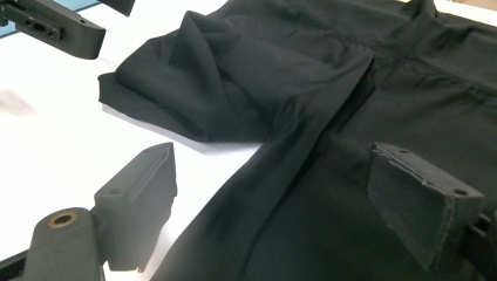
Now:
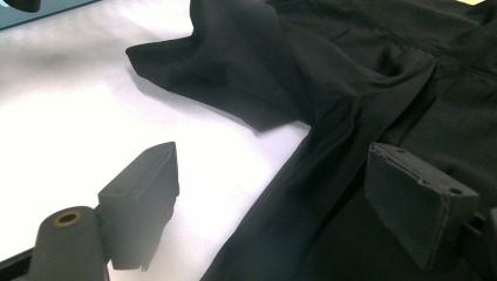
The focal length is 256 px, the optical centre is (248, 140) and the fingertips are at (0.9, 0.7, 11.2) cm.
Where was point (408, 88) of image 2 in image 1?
[347, 82]
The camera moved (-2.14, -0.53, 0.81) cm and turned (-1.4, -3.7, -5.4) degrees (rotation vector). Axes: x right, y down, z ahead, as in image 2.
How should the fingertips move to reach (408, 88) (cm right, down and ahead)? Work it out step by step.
Match in image 1: (347, 82)
Lens distortion: small
Without the rotation = (347, 82) rotated by (1.4, 3.7, 5.4) degrees = (373, 84)
Shift in x = 373 − 408 = -35 px
Pixels from centre = 373 − 248 = 125 px
Depth = (focal length × move right − pixels from centre × move ahead) ÷ shift = (256 × (-2.14) − 125 × 0.81) ÷ (-35) = (-547.84 − 101.25) ÷ (-35) = -649.09 ÷ (-35) = 18.5 cm
Right of the camera = (x − centre x) × depth ÷ focal length = (408 − 248) × 18.5 ÷ 256 = 11.6 cm
Down from the camera = (y − centre y) × depth ÷ focal length = (88 − 140) × 18.5 ÷ 256 = -3.8 cm
Offset = (right, down, depth) − fingertips = (11.6, -3.8, 18.5) − (0.9, 0.7, 11.2) = (10.7, -4.5, 7.3) cm
Is that point where the fingertips would close? no
